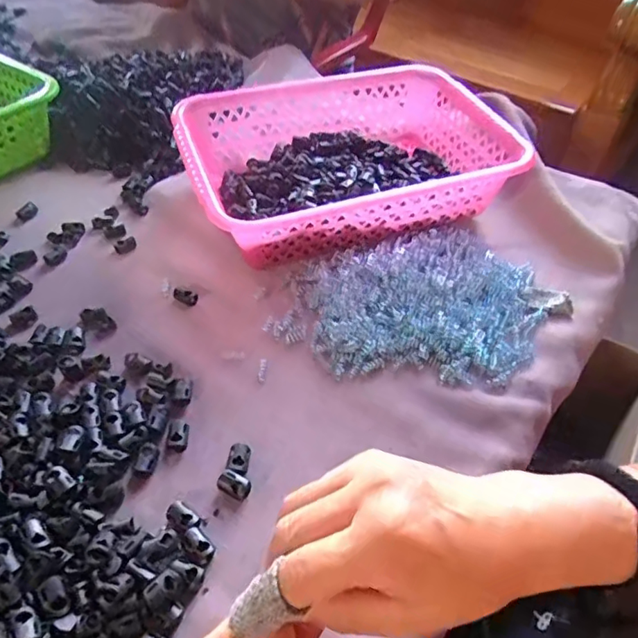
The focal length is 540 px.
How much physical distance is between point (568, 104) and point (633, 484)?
1148 millimetres

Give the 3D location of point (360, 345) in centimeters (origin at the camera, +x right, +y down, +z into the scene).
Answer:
(3.2, 2.1, 42.0)

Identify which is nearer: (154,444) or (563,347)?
(154,444)

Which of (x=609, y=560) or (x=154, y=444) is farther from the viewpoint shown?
(x=154, y=444)

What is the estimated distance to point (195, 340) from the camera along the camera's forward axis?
0.431 metres

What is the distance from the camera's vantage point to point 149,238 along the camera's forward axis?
51.7 centimetres

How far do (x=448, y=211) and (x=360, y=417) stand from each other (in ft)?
0.778

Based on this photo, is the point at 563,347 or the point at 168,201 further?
the point at 168,201

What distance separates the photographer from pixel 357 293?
1.473 feet

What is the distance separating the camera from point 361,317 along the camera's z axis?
16.98 inches

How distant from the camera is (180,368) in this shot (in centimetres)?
40.7

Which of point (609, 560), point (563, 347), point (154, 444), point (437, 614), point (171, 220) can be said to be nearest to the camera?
point (437, 614)

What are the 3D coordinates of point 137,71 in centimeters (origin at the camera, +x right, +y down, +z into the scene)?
(-21.8, -29.7, 64.6)

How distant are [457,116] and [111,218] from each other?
0.386 metres

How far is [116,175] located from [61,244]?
126 millimetres

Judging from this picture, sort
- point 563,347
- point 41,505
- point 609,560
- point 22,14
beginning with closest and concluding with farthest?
point 609,560, point 41,505, point 563,347, point 22,14

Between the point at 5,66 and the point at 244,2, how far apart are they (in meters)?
0.468

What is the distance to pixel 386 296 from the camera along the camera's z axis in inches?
17.52

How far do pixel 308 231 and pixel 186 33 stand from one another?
0.653 m

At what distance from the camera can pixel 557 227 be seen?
1.746ft

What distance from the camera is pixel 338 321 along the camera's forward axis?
1.414 ft

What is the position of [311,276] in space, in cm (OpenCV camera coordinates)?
(-0.7, -3.8, 47.9)

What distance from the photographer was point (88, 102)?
1.996 ft
